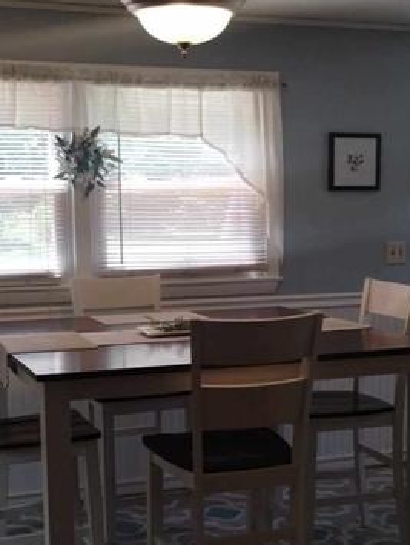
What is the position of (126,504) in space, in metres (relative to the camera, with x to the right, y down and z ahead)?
(-0.36, 1.06, 4.27)

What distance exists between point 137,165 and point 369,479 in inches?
73.0

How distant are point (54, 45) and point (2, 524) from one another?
206cm

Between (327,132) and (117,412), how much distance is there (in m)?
1.94

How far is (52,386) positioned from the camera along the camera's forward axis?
8.64 feet

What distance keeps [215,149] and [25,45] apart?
97cm

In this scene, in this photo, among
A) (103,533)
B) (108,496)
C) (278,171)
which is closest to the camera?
(103,533)

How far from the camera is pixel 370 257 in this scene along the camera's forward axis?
482 centimetres

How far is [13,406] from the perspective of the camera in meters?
4.19

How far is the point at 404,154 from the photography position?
4.86 m

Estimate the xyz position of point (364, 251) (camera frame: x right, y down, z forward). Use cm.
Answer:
(81, -11, 481)

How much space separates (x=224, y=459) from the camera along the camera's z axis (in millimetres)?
2815

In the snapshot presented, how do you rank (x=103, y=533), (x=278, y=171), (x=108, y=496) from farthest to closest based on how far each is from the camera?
1. (x=278, y=171)
2. (x=108, y=496)
3. (x=103, y=533)

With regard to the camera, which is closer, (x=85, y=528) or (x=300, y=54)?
(x=85, y=528)

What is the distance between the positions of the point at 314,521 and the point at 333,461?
930mm

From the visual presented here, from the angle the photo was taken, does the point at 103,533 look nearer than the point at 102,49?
Yes

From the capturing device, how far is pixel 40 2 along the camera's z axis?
4153 mm

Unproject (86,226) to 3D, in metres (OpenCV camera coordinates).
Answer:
(-0.53, -0.20, 4.28)

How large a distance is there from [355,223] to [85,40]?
159 cm

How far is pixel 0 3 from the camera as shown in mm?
4104

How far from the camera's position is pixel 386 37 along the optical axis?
4.79m

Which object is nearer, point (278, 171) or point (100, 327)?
point (100, 327)

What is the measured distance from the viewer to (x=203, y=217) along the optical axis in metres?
4.47
